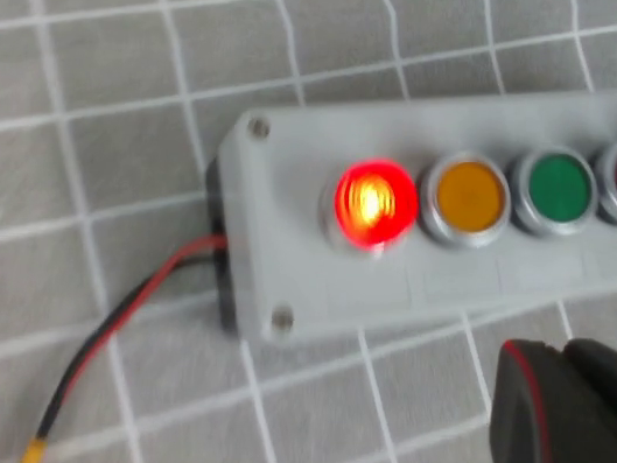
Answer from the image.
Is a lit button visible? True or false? true
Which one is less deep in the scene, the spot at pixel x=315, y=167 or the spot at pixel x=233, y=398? the spot at pixel x=315, y=167
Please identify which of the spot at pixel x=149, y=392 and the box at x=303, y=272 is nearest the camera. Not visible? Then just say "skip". the box at x=303, y=272
